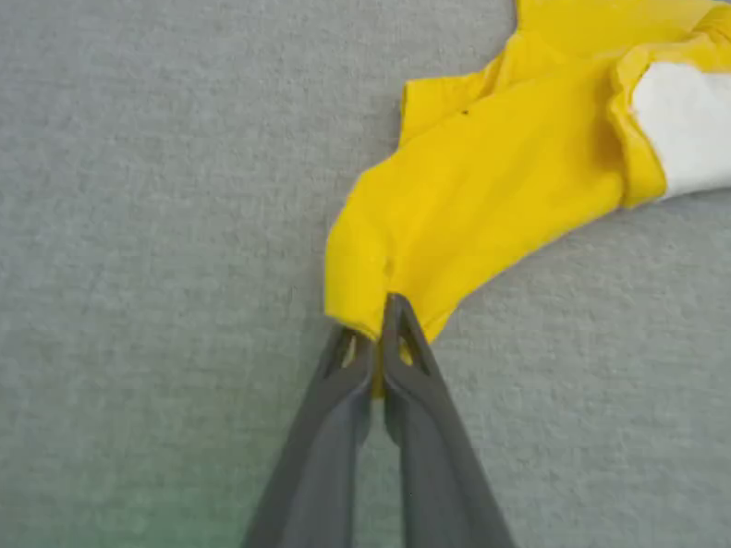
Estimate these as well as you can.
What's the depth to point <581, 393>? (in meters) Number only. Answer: 0.115
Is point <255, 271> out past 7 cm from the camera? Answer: Yes.
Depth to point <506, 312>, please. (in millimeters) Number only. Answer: 122
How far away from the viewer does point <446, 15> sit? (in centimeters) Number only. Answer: 18.0
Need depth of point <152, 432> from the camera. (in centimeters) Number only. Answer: 9.7
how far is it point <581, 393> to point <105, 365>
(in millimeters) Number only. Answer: 115
